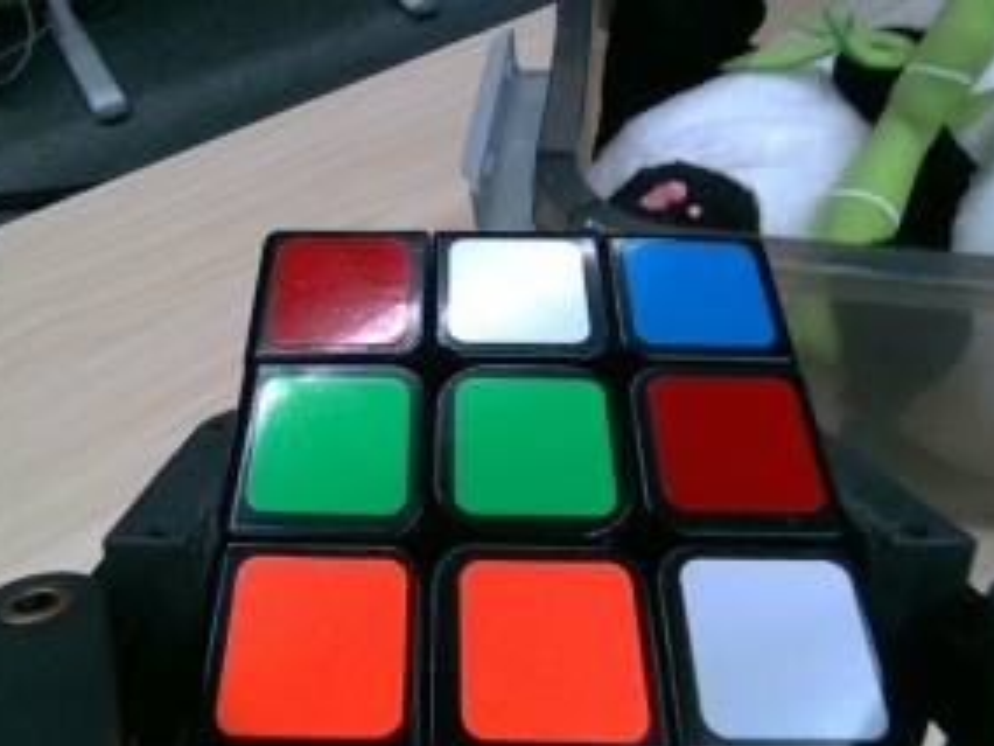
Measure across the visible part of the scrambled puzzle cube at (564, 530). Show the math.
Physical size ~ 6.0 cm
Opposite edges: (226, 523), (849, 536)
Size in the image = sqrt((849 - 226)**2 + (536 - 523)**2) = 623 px
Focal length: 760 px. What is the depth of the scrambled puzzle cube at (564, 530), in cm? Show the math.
Distance from the camera = focal length * physical size / size in the image = 760 * 6.0 / 623 = 7.3 cm
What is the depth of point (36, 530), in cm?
28.2
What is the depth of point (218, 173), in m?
0.409
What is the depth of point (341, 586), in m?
0.070
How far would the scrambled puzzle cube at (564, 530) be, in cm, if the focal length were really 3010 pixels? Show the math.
Distance from the camera = focal length * physical size / size in the image = 3010 * 6.0 / 623 = 29.0 cm
